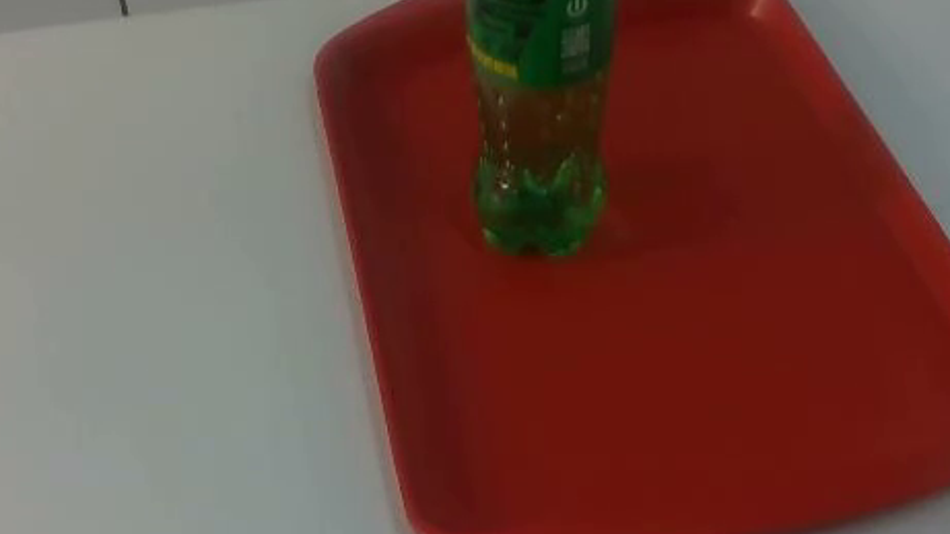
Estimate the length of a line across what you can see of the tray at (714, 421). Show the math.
Actual span ≈ 25.9 cm
Opposite edges: (363, 313), (919, 194)
Span in pixels = √((919 − 363)² + (313 − 194)²) = 569 px
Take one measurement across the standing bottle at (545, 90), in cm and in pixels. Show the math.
Actual span ≈ 5.2 cm
Opposite edges: (477, 90), (604, 90)
Span in pixels = 604 − 477 = 127 px
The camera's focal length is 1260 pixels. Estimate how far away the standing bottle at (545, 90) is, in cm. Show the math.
Distance from the camera = focal length × actual span / span in pixels = 1260 × 5.2 / 127 = 51.6 cm
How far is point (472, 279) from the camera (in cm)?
56.9
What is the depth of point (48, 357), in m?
0.552
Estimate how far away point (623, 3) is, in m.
0.685
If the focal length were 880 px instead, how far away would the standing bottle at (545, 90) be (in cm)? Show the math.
Distance from the camera = focal length × actual span / span in pixels = 880 × 5.2 / 127 = 36.0 cm
